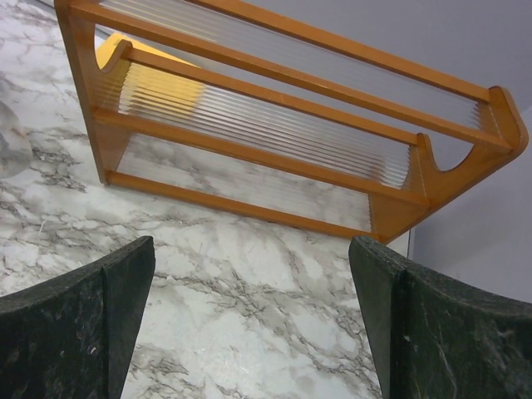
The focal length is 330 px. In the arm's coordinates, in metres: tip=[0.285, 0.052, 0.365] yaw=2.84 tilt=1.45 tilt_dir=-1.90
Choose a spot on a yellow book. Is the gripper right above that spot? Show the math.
Yellow book: at (155, 91)
Going straight down, the gripper lands at: (189, 352)
Gap right in the picture: about -0.096 m
Gap up in the picture: about 0.315 m
Picture right, in the arm's axes = (cos(yaw), sin(yaw)) = (cos(2.84), sin(2.84)) = (-0.955, 0.297)
Picture up, in the arm's axes = (-sin(yaw), cos(yaw)) = (-0.297, -0.955)
Move = gap right * picture right + gap up * picture up = -0.096 * (-0.955, 0.297) + 0.315 * (-0.297, -0.955) = (-0.002, -0.329) m
Goal = tip + move = (0.285, 0.052) + (-0.002, -0.329) = (0.283, -0.277) m
Distance to move = sqrt((-0.002)^2 + (-0.329)^2) = 0.329 m
Lined up (within 0.02 m)? 0.329 >= 0.02, so no
